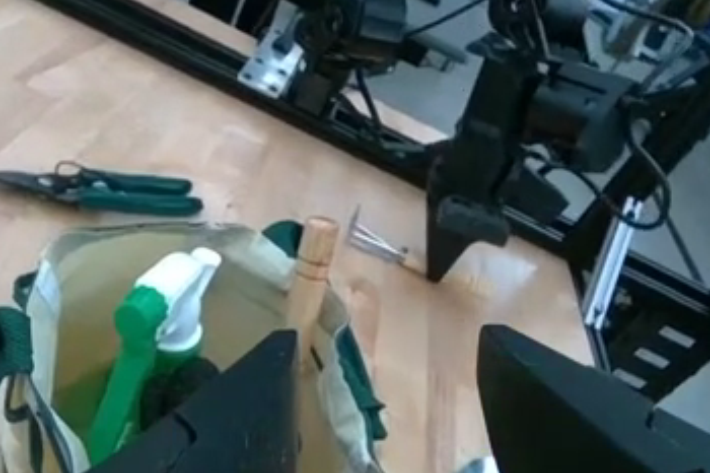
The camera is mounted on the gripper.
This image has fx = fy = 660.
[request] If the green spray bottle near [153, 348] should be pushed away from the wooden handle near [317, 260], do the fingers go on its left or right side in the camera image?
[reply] Right.
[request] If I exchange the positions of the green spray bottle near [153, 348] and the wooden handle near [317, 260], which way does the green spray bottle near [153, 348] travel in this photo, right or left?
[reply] Right.
